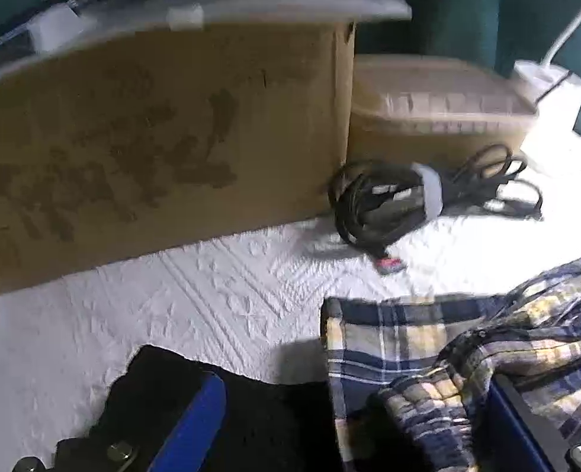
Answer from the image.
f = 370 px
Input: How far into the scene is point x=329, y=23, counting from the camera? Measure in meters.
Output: Approximately 0.14 meters.
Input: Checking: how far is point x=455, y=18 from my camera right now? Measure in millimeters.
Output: Approximately 245 millimeters.
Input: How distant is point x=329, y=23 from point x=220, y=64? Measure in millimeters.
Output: Approximately 48 millimeters.
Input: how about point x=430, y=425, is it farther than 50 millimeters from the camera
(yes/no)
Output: Yes.
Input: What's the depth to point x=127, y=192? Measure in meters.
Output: Approximately 0.18 meters.
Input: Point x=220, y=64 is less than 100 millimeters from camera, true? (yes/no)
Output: No.
